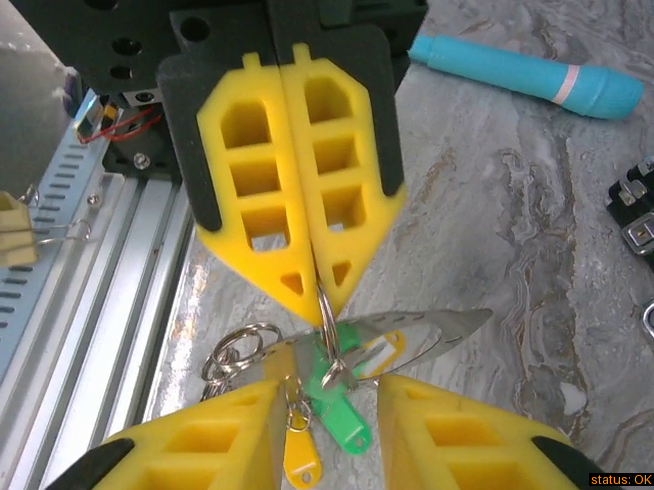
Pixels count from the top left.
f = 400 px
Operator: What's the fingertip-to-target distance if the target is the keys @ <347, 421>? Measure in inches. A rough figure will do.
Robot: Approx. 7 in
